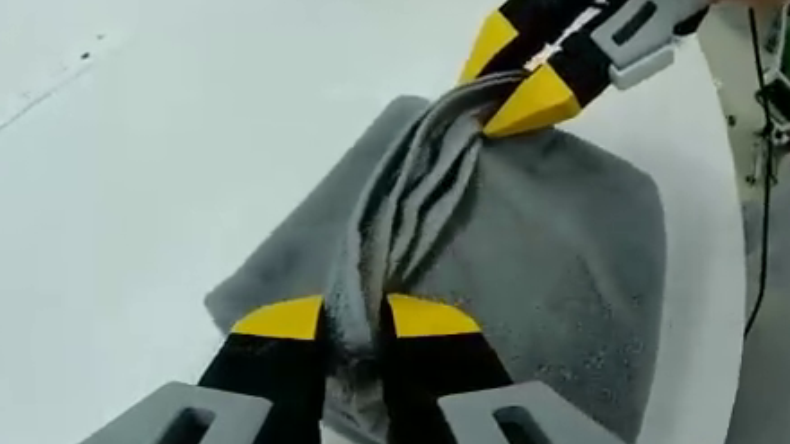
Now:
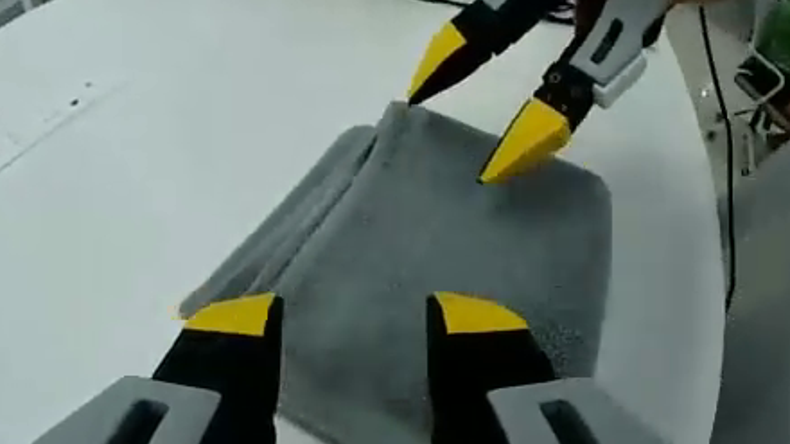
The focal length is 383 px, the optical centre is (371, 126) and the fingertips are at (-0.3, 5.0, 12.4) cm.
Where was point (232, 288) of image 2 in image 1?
[265, 276]
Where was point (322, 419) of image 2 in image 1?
[366, 425]
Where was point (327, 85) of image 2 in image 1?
[360, 51]
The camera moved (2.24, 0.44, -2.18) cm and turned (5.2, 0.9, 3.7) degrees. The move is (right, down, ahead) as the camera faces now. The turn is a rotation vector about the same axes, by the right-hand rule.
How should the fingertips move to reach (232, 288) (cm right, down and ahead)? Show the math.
In image 1: (265, 276)
Lens distortion: too large to triangulate
Estimated depth: about 17.7 cm
Right of the camera: about -7.2 cm
Down from the camera: about 8.4 cm
Offset = (right, down, depth) - fingertips = (-7.2, 8.4, 17.7) - (-0.3, 5.0, 12.4) = (-6.9, 3.4, 5.3) cm
Between the fingers? no
